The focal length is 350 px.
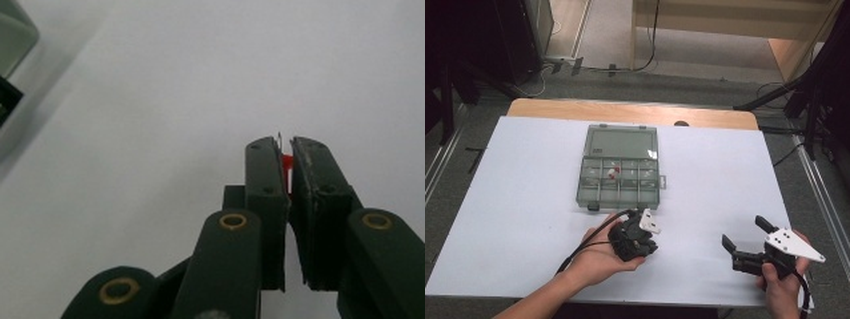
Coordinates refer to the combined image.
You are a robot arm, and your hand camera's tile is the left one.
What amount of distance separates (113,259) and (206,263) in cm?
6.6

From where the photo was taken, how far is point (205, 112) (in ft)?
0.433

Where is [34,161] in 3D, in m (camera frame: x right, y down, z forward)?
(-0.061, 0.001, 0.127)

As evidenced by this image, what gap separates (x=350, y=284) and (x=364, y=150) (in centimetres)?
6.8

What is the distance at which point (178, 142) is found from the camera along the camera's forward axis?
12.9cm

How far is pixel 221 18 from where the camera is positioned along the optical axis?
14.3cm

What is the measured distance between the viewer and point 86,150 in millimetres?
128

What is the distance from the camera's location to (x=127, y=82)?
0.135 meters

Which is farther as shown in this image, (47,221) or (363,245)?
(47,221)

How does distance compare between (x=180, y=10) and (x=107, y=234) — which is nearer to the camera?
(x=107, y=234)

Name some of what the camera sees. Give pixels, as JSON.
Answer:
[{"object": "small red pushpin", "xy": [287, 165]}]

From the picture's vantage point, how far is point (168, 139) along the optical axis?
129 mm

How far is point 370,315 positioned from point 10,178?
11.9cm

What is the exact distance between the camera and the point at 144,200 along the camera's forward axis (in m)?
0.123

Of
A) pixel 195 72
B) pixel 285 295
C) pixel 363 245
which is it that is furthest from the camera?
pixel 195 72

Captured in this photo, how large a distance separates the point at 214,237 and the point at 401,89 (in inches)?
4.32

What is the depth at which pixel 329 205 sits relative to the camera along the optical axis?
7.6cm

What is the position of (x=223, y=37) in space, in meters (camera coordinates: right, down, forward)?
(0.005, -0.049, 0.141)
